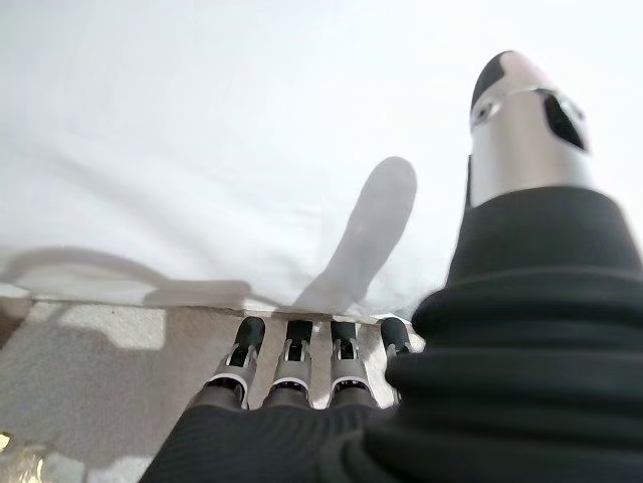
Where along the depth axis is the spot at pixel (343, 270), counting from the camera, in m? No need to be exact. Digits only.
0.12

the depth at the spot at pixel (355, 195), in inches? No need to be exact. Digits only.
5

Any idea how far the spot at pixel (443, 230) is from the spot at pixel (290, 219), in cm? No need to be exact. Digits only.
6

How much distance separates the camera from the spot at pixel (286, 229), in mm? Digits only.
115

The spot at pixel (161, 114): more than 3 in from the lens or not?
yes

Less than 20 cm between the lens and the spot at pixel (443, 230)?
yes

